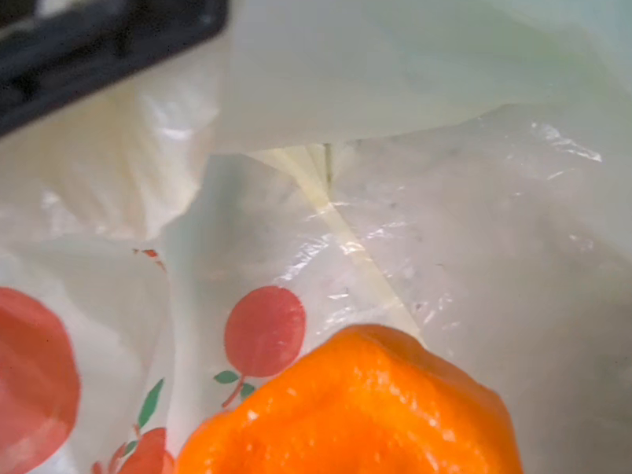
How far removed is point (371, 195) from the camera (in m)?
0.255

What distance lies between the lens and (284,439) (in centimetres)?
7.9

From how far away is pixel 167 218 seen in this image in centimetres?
9.7

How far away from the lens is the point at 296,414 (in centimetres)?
7.9

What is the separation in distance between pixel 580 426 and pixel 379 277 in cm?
9.7

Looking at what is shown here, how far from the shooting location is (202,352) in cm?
25.6

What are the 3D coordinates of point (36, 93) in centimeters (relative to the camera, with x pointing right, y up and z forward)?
(-3.4, 1.6, 6.9)

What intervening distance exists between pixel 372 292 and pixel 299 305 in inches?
1.39

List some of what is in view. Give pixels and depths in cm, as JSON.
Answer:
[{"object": "round orange fruit", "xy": [354, 444], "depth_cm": 7.7}]

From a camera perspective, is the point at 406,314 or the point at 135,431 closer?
the point at 135,431

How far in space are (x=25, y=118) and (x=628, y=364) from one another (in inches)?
7.99

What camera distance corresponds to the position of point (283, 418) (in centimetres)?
7.9

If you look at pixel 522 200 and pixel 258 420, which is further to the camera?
pixel 522 200

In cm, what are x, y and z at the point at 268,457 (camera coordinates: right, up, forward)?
(-0.7, -3.0, 7.8)

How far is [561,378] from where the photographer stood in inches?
7.77

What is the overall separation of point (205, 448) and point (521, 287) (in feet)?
0.552

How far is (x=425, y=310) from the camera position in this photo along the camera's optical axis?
0.227 metres
